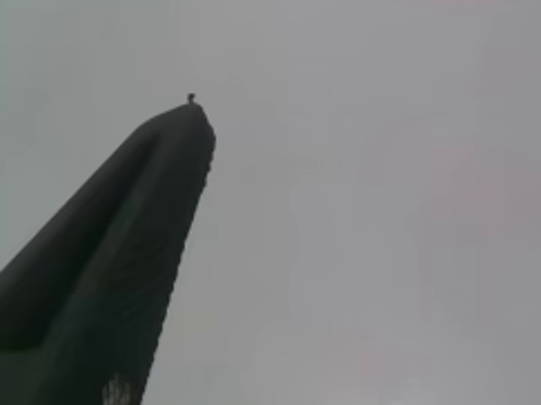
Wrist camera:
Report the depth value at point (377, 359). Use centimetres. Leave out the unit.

25.1

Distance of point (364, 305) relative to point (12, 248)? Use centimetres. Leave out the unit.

14.0

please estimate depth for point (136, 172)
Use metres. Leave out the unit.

0.107

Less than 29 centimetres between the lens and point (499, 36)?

no

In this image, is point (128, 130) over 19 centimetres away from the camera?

yes

